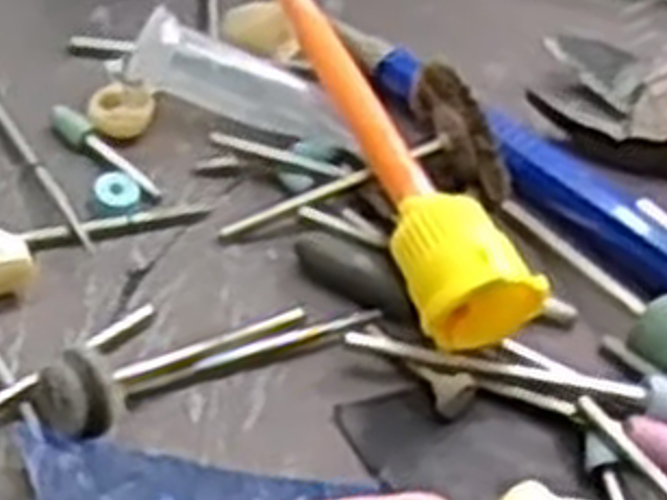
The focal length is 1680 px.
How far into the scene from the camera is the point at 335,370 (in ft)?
0.809

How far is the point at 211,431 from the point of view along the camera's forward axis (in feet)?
0.773

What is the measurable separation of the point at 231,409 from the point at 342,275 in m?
0.029

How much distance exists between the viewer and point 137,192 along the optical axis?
25.8 cm

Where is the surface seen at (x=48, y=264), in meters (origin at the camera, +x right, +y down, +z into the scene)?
(-0.042, 0.002, 0.248)

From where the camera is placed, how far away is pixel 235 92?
272 mm

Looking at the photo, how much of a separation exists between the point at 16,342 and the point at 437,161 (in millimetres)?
74

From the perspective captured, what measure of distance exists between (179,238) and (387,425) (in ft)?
0.141

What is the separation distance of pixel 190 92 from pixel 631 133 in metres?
0.072

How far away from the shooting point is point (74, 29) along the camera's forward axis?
0.283m

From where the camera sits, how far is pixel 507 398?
9.80 inches

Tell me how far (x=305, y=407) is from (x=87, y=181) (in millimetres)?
50

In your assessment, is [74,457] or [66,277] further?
[66,277]

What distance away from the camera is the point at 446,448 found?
0.242 meters

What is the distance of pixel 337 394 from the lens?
244 mm

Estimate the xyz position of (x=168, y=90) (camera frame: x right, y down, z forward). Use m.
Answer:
(-0.027, -0.026, 0.271)

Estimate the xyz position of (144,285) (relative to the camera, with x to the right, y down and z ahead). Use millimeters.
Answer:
(-28, 5, 250)

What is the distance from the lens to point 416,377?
24.7 centimetres
